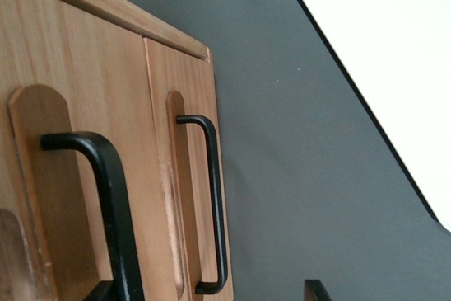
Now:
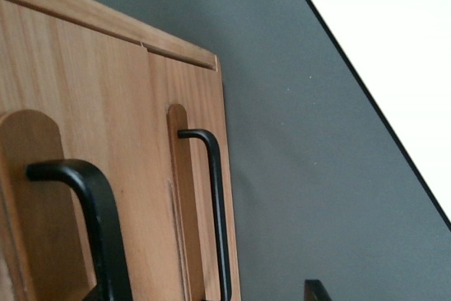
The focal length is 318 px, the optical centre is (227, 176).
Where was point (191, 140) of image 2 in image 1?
[188, 126]
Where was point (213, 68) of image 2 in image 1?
[205, 60]
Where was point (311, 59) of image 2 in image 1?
[299, 52]
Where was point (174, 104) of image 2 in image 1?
[173, 90]
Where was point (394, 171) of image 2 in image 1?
[377, 158]
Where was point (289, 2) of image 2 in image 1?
out of view
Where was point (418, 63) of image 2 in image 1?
[398, 55]
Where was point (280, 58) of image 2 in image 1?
[269, 51]
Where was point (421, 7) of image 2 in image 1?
[401, 4]
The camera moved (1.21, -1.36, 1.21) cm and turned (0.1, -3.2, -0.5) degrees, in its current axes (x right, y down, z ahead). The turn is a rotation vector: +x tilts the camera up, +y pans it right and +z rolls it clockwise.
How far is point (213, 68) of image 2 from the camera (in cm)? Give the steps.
Same point in image 1: (205, 60)
Lens distortion: small
With the camera's turn undone = (205, 60) rotated by (-0.1, 3.2, 0.5) degrees = (224, 61)
Shift in x = 224 − 213 = 11 px
Pixels from centre = 224 − 227 = -3 px
Depth = (focal length × move right − pixels from centre × move ahead) ÷ shift = (318 × 1.21 − (-3) × 1.21) ÷ 11 = (384.78 − (-3.63)) ÷ 11 = 388.41 ÷ 11 = 35.3 cm
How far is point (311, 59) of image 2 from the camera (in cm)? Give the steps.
Same point in image 1: (299, 52)
Lens distortion: small
With the camera's turn undone = (299, 52) rotated by (-0.1, 3.2, 0.5) degrees = (319, 52)
Shift in x = 319 − 311 = 8 px, too small to triangulate
Estimated depth ≈ 33.9 cm
